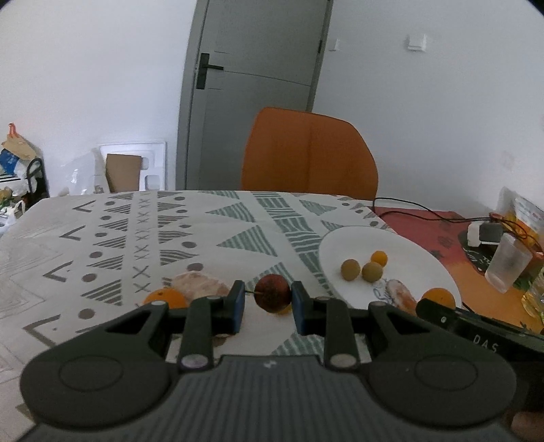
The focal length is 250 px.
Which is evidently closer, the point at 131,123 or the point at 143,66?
the point at 143,66

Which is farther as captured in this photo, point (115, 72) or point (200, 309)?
point (115, 72)

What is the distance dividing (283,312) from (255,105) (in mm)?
1556

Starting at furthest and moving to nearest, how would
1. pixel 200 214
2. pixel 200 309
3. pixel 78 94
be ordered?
1. pixel 78 94
2. pixel 200 214
3. pixel 200 309

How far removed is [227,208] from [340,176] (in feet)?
1.706

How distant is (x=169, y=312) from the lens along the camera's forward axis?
0.091m

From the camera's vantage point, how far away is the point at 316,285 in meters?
0.298

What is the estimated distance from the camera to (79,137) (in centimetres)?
121.9

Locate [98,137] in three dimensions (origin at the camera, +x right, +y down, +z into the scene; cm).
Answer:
(-110.3, -57.8, 127.6)

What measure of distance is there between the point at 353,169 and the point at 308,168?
0.158m

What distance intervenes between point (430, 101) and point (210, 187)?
4.756 ft

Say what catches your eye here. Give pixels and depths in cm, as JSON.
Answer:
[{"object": "patterned tabletop", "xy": [204, 238], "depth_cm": 33.9}, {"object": "small orange fruit", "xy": [378, 257], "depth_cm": 33.2}, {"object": "small dark-red fruit", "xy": [273, 293], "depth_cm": 13.9}, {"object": "white plate", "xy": [401, 245], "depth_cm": 35.6}]

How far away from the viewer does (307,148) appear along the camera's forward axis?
78.5 cm

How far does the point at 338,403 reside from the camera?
4.4cm

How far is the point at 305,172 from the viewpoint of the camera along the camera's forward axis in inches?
31.41

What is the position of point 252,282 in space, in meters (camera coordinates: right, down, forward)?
(-0.020, 0.062, 0.281)

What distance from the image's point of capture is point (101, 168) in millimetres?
1299

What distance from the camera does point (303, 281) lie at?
30.0 cm
